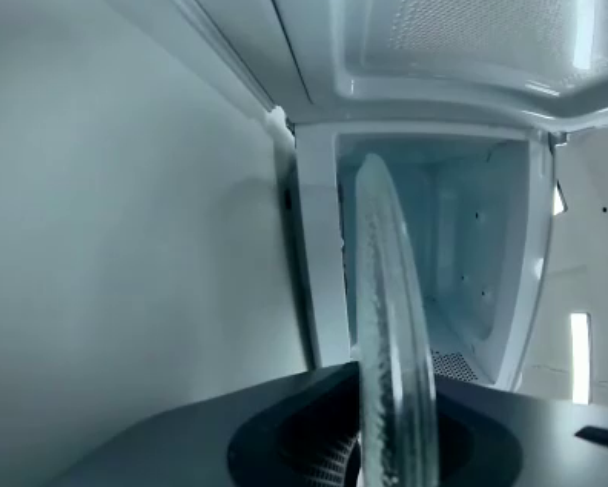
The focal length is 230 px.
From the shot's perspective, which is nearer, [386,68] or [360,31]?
[360,31]

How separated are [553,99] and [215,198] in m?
0.206

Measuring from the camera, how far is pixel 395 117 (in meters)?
0.140

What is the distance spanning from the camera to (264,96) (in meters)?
0.113

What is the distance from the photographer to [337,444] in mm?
81

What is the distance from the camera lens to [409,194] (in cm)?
39.2

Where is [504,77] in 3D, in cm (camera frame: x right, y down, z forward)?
(10.1, -9.3, 7.8)

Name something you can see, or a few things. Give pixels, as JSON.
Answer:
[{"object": "plate", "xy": [387, 361]}]

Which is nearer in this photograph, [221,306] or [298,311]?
[221,306]

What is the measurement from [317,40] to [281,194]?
0.446ft

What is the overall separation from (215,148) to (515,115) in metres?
0.183

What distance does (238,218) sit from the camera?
13.2 centimetres

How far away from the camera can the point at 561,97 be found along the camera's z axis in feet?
0.235

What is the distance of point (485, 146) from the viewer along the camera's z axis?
175 millimetres

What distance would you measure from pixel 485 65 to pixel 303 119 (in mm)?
116

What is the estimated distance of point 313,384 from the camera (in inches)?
3.26

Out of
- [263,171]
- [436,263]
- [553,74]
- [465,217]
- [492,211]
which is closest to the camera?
[553,74]

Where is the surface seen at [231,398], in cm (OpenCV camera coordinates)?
(-2.9, 5.6, 7.7)
